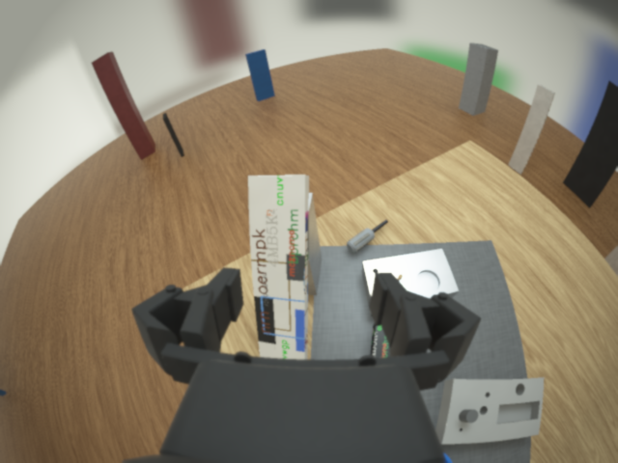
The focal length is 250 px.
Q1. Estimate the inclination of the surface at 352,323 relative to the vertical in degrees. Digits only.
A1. 90

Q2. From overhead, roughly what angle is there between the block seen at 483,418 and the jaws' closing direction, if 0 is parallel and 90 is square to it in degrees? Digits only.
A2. 15

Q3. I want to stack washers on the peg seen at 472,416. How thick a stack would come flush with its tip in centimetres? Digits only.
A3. 2.2

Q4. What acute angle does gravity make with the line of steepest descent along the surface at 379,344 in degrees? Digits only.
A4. 90

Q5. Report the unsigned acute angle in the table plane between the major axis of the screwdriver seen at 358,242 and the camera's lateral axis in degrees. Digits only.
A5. 36

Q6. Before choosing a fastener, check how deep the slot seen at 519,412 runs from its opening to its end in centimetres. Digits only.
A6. 1.8

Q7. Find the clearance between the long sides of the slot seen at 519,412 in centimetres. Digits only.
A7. 2.7

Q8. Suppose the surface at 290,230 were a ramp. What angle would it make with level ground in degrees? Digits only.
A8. 49

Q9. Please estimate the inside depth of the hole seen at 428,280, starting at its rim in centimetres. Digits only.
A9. 0.8

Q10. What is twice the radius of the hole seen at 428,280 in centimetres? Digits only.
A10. 3.7

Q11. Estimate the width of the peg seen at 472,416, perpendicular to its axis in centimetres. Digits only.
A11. 1.7

